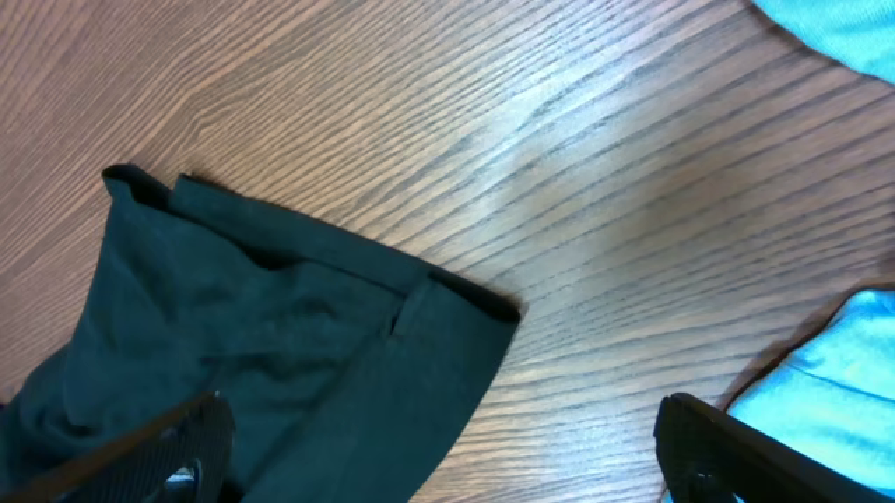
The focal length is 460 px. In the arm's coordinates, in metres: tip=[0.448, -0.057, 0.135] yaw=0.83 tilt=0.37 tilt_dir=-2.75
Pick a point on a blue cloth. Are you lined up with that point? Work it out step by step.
Blue cloth: pixel (846, 27)
Where the gripper would land: (540, 246)
Error right in the picture ≈ 0.102 m
Error up in the picture ≈ 0.091 m
Picture right, in the arm's axes = (cos(yaw), sin(yaw)) = (cos(0.83), sin(0.83)) = (0.675, 0.738)
Picture up, in the arm's axes = (-sin(yaw), cos(yaw)) = (-0.738, 0.675)
Move = error right * picture right + error up * picture up = 0.102 * (0.675, 0.738) + 0.091 * (-0.738, 0.675) = (0.002, 0.137) m
New position = tip + move = (0.448, -0.057) + (0.002, 0.137) = (0.450, 0.080) m
Length of the move = sqrt(0.002^2 + 0.137^2) = 0.137 m
Lined up (within 0.02 m)? 0.137 >= 0.02, so no
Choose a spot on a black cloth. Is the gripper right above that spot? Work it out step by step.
Black cloth: pixel (253, 306)
Where the gripper would land: (540, 246)
Error right in the picture ≈ -0.182 m
Error up in the picture ≈ -0.058 m
Picture right, in the arm's axes = (cos(yaw), sin(yaw)) = (cos(0.83), sin(0.83)) = (0.675, 0.738)
Picture up, in the arm's axes = (-sin(yaw), cos(yaw)) = (-0.738, 0.675)
Move = error right * picture right + error up * picture up = -0.182 * (0.675, 0.738) + (-0.058) * (-0.738, 0.675) = (-0.080, -0.173) m
New position = tip + move = (0.448, -0.057) + (-0.080, -0.173) = (0.368, -0.230) m
Length of the move = sqrt((-0.080)^2 + (-0.173)^2) = 0.191 m
Lined up (within 0.02 m)? 0.191 >= 0.02, so no
